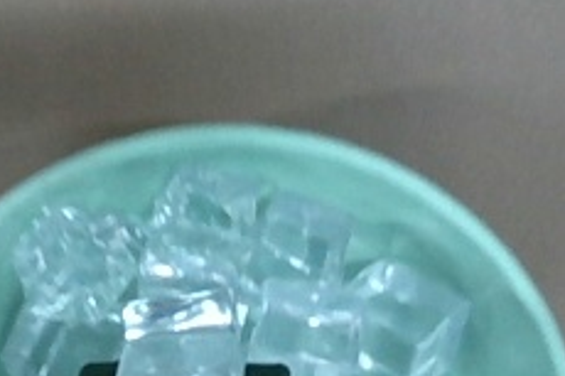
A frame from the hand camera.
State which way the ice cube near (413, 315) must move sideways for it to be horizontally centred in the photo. Left.
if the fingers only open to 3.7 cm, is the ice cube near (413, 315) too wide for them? No.
